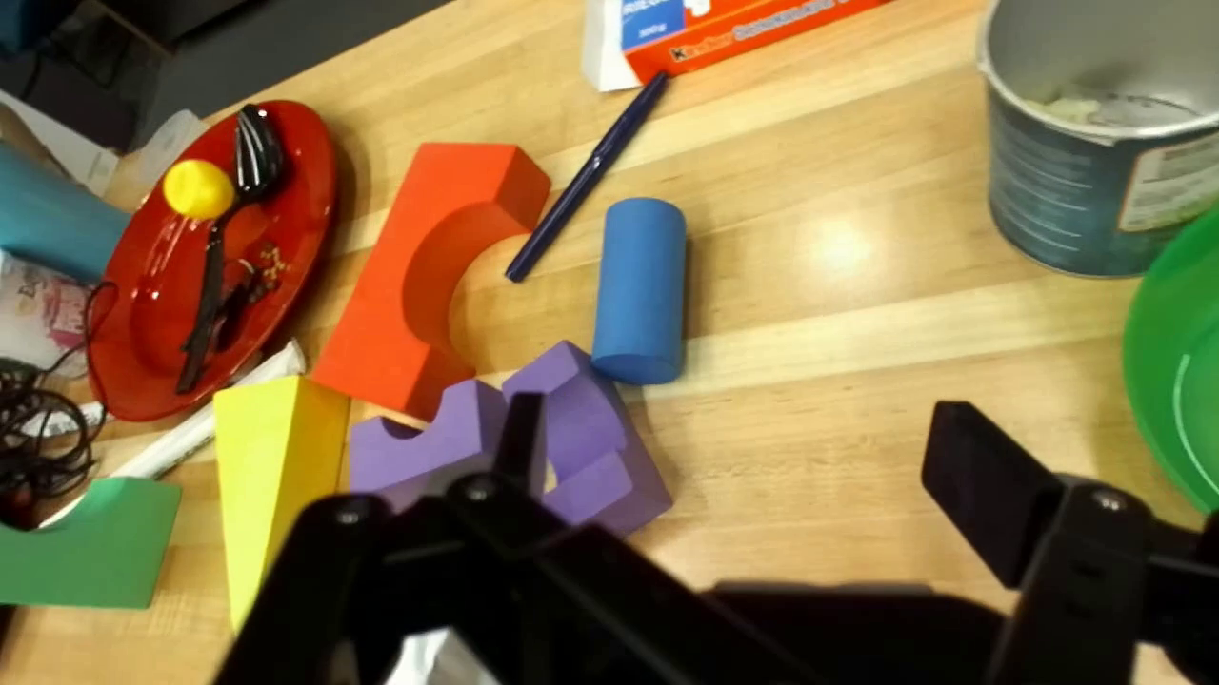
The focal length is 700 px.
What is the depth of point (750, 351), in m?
0.301
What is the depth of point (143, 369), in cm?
51.3
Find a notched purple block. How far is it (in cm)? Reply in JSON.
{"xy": [434, 447], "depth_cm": 31.5}
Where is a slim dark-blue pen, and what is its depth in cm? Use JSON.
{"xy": [589, 177], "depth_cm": 37.4}
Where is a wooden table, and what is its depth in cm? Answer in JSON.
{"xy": [809, 399], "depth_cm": 28.1}
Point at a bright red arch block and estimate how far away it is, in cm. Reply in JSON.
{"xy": [399, 276], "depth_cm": 37.4}
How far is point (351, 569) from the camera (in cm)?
9.3
